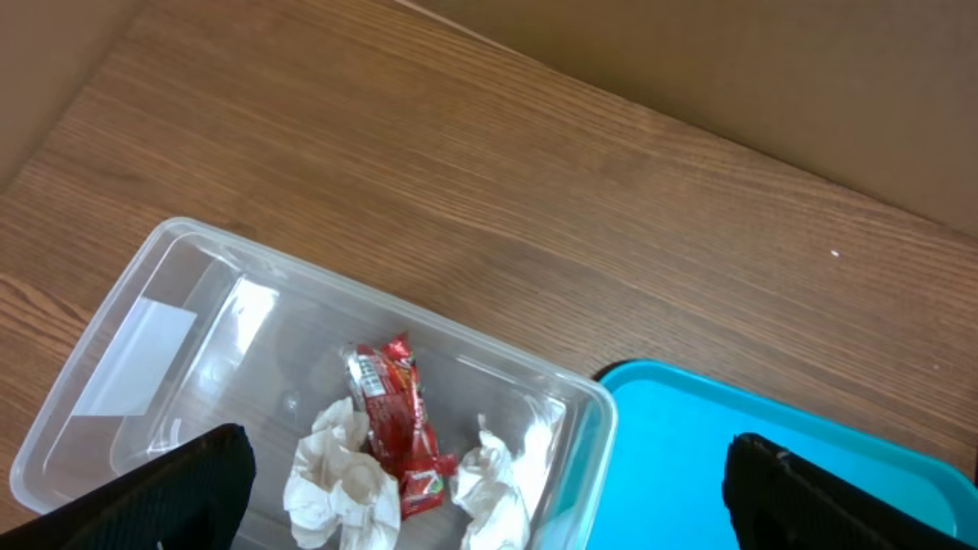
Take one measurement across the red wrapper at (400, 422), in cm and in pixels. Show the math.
Physical size ≈ 12.0 cm
Opposite edges: (371, 347), (433, 506)
Size in pixels = √((433 - 371)² + (506 - 347)²) = 171 px
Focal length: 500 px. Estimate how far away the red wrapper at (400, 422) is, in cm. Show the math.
Distance = focal length × physical size / size in pixels = 500 × 12.0 / 171 = 35.1 cm
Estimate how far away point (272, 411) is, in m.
0.384
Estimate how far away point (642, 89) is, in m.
0.450
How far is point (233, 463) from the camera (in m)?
0.089
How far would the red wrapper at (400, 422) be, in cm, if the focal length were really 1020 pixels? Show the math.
Distance = focal length × physical size / size in pixels = 1020 × 12.0 / 171 = 71.6 cm
